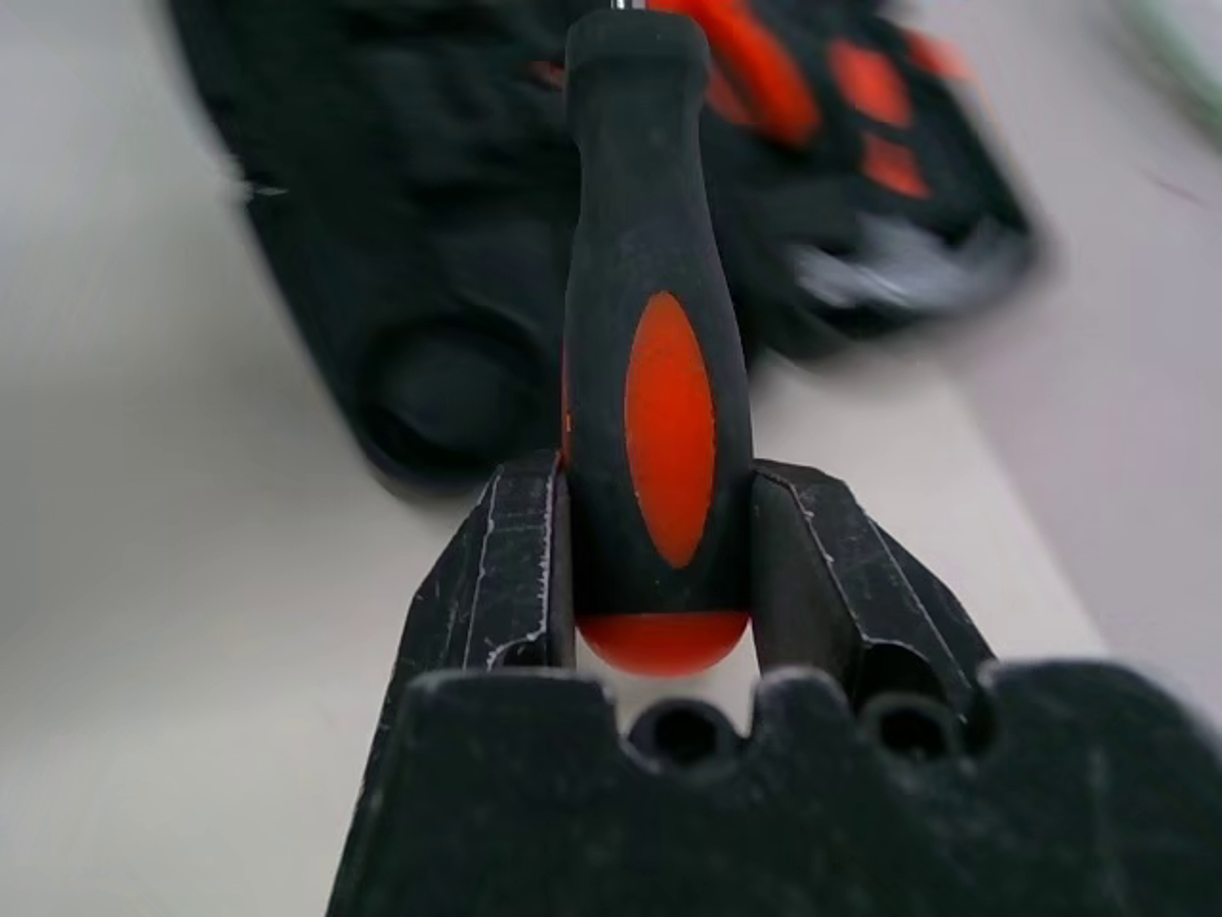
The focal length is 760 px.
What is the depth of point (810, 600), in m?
0.07
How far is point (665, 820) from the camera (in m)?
0.05
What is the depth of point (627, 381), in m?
0.10
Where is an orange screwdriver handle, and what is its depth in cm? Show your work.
Location: (655, 373)
Endpoints: (566, 341), (739, 341)
Span in pixels = 739 - 566 = 173 px
True span: about 2.3 cm
Depth = focal length * true span / span in pixels = 760 * 2.3 / 173 = 10.1 cm
